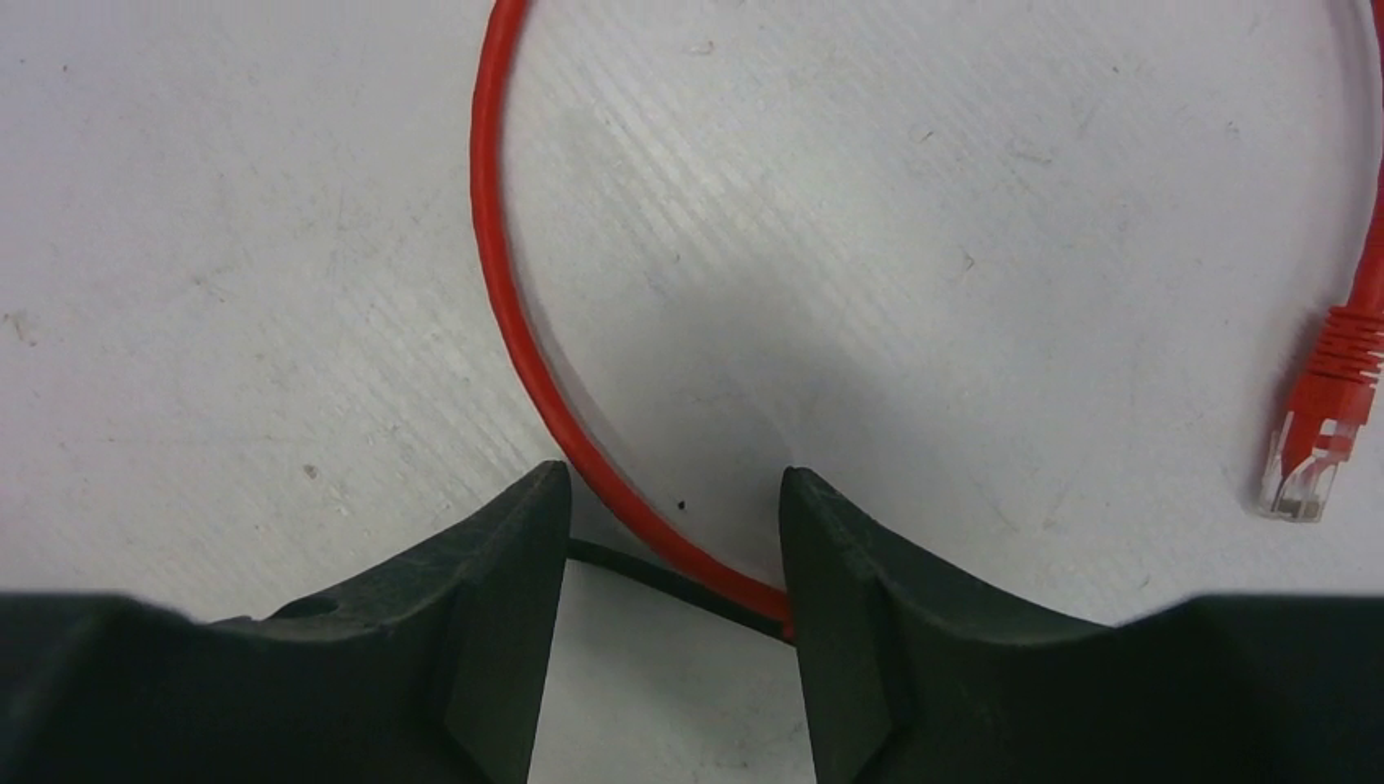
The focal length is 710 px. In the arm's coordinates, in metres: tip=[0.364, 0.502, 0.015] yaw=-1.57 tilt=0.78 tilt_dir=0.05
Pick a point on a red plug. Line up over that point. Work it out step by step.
Red plug: pixel (1334, 392)
Spot straight below the gripper: (673, 476)
Gap right in the picture: about 0.133 m
Gap up in the picture: about 0.019 m
Picture right, in the arm's axes = (cos(yaw), sin(yaw)) = (cos(-1.57), sin(-1.57)) = (0.001, -1.000)
Picture up, in the arm's axes = (-sin(yaw), cos(yaw)) = (1.000, 0.001)
Move = gap right * picture right + gap up * picture up = 0.133 * (0.001, -1.000) + 0.019 * (1.000, 0.001) = (0.019, -0.133) m
Target = tip + move = (0.364, 0.502) + (0.019, -0.133) = (0.383, 0.369) m
Length of the move = sqrt(0.019^2 + (-0.133)^2) = 0.134 m
Lined up before moving (within 0.02 m)? 0.134 >= 0.02, so no
